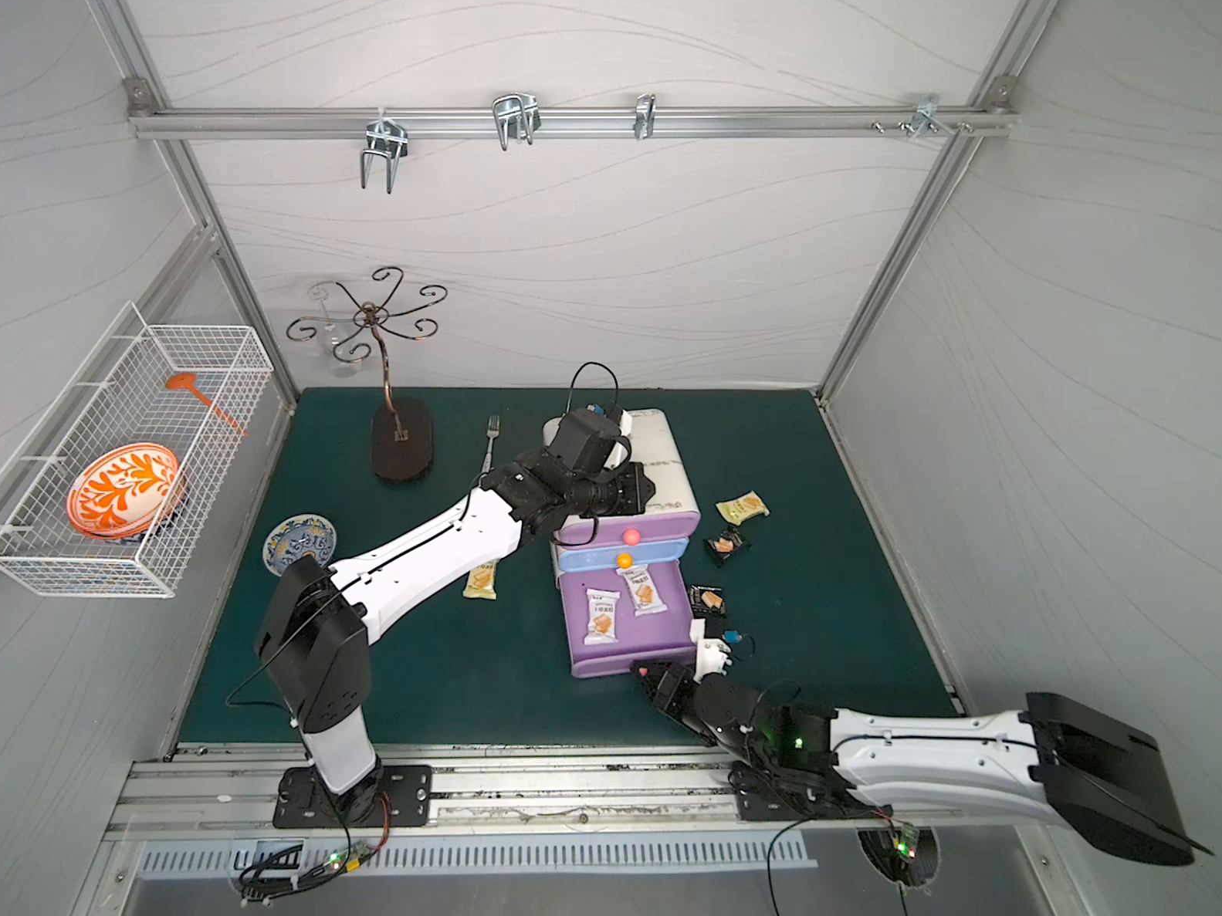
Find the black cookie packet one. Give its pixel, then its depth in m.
(719, 550), 0.984 m
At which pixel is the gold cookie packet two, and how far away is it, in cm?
(737, 511), 103.1 cm
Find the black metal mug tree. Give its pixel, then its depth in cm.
(401, 435), 112.9 cm
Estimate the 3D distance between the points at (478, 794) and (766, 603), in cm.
52.4
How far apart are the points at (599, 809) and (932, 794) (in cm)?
38.1
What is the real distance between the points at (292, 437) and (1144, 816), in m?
1.240
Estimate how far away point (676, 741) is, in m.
0.794
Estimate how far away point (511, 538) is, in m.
0.563
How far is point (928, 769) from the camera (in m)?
0.534
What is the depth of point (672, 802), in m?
0.747
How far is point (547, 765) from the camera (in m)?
0.780
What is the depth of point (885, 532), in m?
1.079
